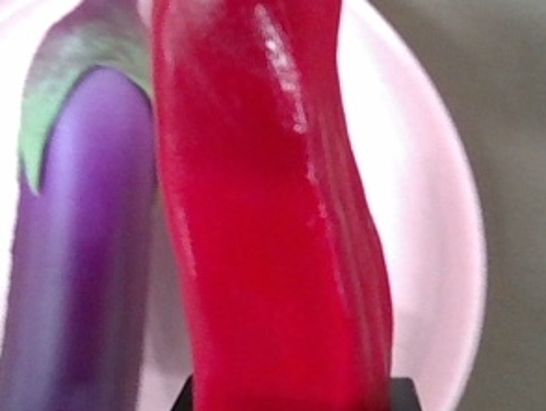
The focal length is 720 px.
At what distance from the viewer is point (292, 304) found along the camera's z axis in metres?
0.108

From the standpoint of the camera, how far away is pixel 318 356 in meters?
0.110

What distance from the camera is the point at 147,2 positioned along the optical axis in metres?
0.192

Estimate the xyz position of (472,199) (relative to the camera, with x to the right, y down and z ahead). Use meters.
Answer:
(0.050, -0.001, 0.177)

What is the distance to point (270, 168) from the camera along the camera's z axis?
10.2 centimetres

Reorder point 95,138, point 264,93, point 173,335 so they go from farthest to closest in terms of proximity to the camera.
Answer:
1. point 173,335
2. point 95,138
3. point 264,93

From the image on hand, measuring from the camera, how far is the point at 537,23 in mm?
188

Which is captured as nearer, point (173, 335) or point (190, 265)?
point (190, 265)

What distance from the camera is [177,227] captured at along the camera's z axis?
0.107 m

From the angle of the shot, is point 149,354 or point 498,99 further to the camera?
point 149,354

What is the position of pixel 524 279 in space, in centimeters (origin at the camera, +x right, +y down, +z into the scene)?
(7.4, 2.2, 20.6)

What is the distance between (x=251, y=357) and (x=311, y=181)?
2.9cm

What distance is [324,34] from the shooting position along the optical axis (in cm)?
10.0

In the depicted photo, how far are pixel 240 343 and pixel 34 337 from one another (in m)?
0.098

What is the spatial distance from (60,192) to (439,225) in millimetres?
97

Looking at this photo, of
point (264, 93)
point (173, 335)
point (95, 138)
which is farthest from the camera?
point (173, 335)

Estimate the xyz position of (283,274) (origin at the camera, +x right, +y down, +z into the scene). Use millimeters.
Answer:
(2, 10, 107)

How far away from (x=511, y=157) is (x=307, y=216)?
114mm

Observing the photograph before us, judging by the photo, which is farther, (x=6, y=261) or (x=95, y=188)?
(x=6, y=261)

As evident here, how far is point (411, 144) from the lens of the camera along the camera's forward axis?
185 mm

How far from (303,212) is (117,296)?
0.101m

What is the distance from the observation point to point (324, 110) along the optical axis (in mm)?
101

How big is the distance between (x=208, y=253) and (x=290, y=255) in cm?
1.2
